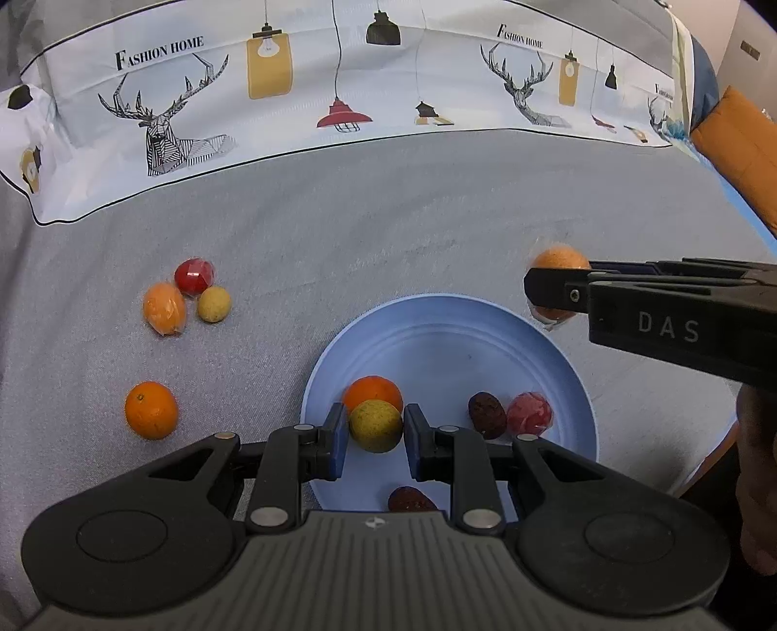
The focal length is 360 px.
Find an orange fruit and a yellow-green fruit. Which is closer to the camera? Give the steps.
Orange fruit: pixel (149, 406), depth ≈ 19.1 cm
Yellow-green fruit: pixel (373, 421), depth ≈ 14.1 cm
Compare the depths: 14.1 < 19.1
Answer: yellow-green fruit
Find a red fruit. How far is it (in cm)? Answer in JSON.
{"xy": [530, 415], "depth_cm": 21.8}
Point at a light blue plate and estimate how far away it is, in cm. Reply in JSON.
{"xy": [443, 347], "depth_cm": 26.5}
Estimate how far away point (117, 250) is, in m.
0.288
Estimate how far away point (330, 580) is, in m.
0.045
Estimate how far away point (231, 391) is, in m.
0.233
